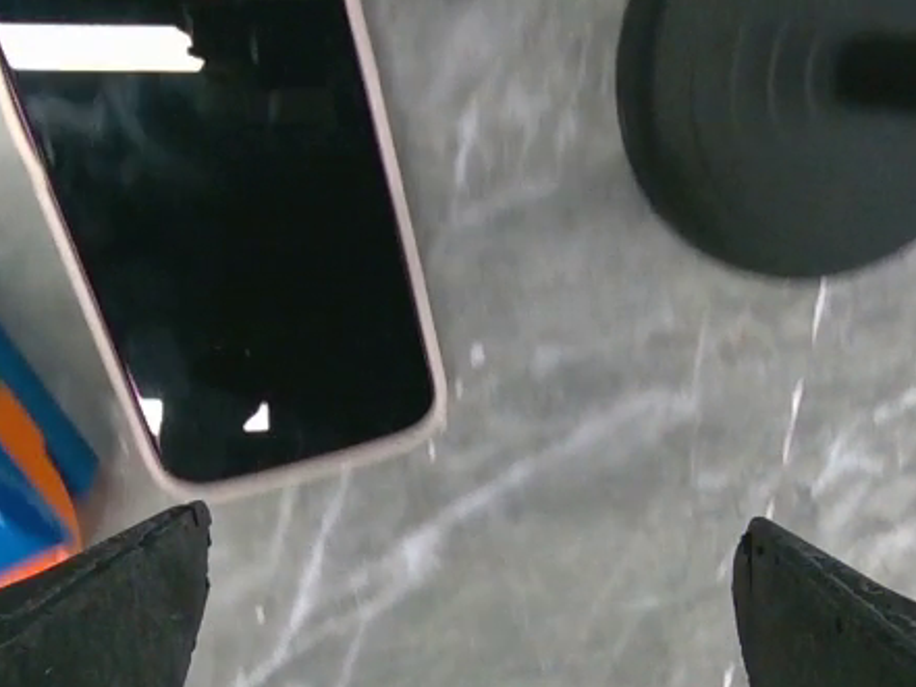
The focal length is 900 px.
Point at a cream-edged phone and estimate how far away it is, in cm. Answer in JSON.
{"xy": [210, 194], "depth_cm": 19.5}
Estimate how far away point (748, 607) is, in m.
0.139
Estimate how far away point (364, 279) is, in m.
0.211
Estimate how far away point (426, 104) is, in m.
0.211
